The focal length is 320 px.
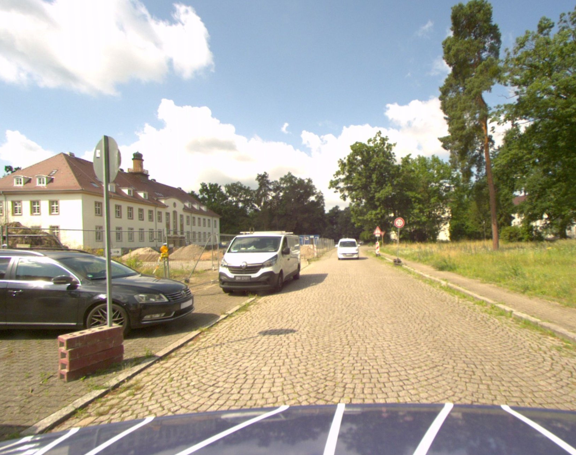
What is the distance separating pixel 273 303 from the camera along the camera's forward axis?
29.7 feet

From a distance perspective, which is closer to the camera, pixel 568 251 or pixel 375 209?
pixel 568 251

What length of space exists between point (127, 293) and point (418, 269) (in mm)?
13273

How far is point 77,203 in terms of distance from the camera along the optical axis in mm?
52126

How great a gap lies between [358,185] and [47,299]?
4648 centimetres

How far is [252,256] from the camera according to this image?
1061 centimetres

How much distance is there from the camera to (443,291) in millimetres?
9374

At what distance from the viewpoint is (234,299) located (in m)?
10.1

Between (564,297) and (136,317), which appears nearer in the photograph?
(136,317)

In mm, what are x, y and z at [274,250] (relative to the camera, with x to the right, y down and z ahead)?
(-337, 842, 11805)

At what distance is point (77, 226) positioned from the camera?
52021mm

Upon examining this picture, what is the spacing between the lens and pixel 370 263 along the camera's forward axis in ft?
67.2

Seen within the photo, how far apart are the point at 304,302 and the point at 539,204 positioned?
5331 centimetres

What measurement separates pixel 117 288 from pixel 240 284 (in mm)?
3783

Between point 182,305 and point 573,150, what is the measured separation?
49.0 m

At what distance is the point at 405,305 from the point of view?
24.1ft

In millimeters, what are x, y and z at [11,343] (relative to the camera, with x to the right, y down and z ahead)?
(-4709, 2060, 6453)

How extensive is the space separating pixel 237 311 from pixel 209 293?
10.9 feet

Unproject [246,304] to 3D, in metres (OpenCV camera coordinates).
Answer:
(-1.04, 2.20, 9.27)

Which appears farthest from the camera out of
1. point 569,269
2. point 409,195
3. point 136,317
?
point 409,195

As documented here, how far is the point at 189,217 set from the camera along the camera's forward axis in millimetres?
82841

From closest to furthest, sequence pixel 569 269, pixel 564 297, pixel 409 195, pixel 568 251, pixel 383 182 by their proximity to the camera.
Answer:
pixel 564 297 < pixel 569 269 < pixel 568 251 < pixel 383 182 < pixel 409 195
